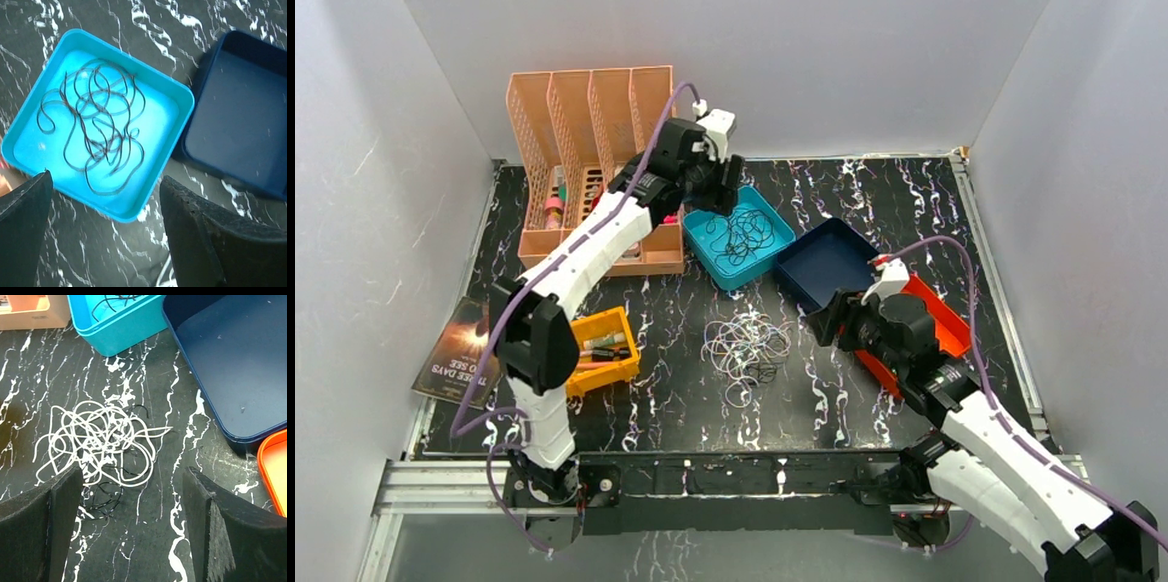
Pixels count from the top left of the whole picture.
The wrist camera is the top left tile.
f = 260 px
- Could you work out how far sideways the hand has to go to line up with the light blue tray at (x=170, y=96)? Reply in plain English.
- It's 92 millimeters to the right.
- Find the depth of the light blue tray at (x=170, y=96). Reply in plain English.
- I'd estimate 369 millimeters.
